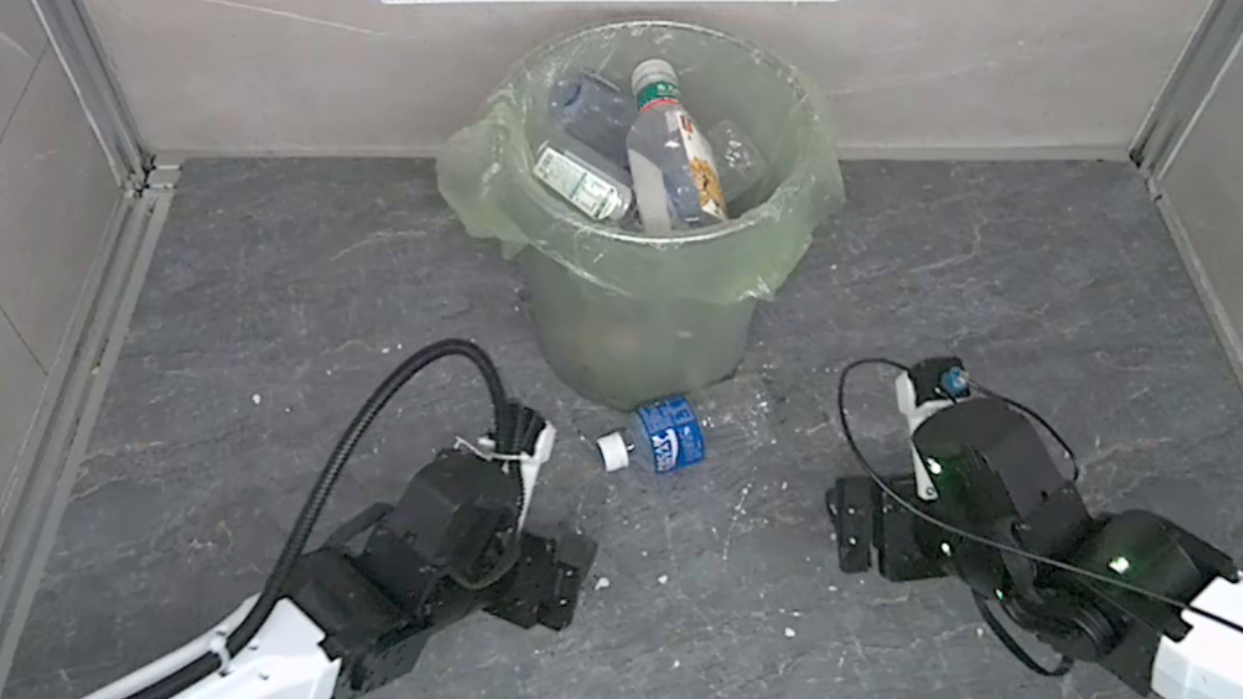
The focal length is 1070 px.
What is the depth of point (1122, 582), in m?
0.552
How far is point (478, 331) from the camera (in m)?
1.079
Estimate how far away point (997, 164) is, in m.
1.228
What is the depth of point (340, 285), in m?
1.123
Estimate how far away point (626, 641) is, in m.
0.884
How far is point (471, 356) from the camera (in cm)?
67.9
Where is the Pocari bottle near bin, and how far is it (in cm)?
(672, 435), 93.8 cm
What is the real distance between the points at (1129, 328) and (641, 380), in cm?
51.4
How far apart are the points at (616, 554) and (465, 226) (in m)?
0.314
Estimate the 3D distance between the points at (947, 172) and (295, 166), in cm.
74.7
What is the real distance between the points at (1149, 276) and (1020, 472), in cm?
64.7
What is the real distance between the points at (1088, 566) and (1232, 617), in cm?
6.7
